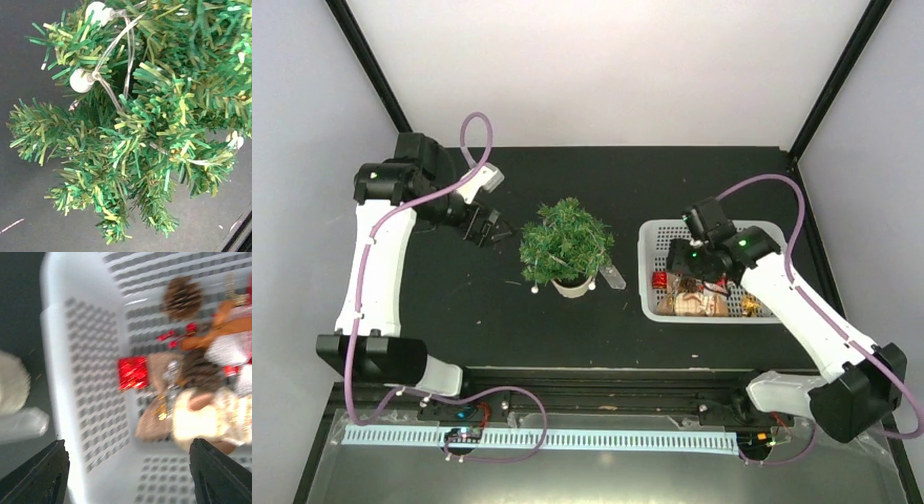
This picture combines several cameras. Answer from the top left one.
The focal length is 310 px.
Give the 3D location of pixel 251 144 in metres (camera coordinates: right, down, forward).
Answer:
(0.193, 0.030, 0.487)

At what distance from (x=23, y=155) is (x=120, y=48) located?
9.9 cm

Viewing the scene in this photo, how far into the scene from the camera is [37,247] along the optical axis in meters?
0.351

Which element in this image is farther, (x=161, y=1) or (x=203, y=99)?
(x=203, y=99)

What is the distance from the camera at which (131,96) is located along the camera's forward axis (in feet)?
0.651

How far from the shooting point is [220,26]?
15.0cm

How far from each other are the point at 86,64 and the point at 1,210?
24.4 centimetres

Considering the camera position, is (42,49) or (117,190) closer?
(117,190)

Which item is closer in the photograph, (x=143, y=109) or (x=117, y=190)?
(x=143, y=109)

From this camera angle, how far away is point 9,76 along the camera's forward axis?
39.3cm

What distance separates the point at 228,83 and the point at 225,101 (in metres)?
0.012

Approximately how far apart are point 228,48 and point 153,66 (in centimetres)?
4.6

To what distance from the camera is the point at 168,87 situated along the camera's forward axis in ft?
0.613

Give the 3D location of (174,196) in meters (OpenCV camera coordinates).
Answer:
(0.067, 0.098, 0.424)

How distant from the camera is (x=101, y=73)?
0.186 metres

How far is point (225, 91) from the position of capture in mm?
180

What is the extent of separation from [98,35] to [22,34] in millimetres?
258

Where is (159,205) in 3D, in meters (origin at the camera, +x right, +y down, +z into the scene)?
(0.026, 0.062, 0.240)

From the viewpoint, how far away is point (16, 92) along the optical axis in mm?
391

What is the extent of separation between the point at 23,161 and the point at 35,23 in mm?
189

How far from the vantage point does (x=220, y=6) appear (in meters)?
0.140

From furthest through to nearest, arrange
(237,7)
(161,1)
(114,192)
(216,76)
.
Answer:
(114,192)
(216,76)
(161,1)
(237,7)

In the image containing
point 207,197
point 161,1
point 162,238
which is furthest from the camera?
point 207,197
